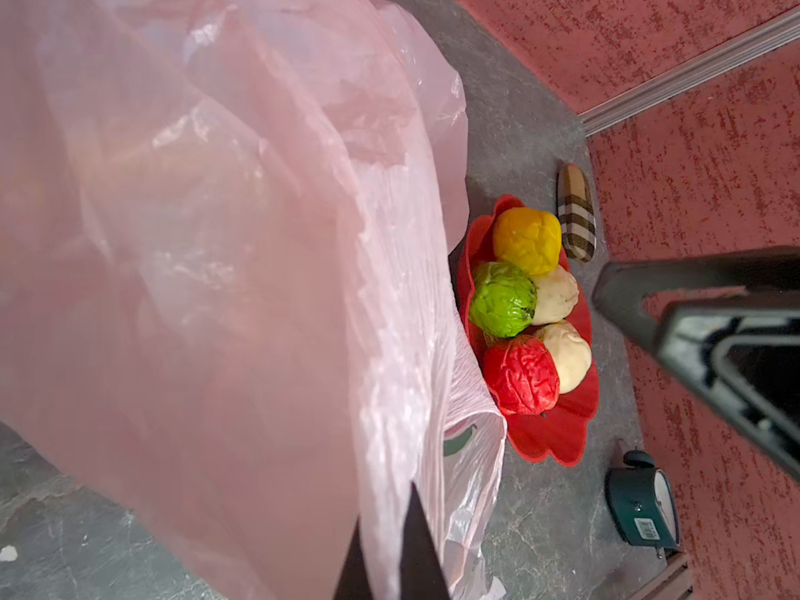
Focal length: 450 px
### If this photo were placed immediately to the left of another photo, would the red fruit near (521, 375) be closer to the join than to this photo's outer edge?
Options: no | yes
yes

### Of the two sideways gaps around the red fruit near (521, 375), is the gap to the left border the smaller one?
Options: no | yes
no

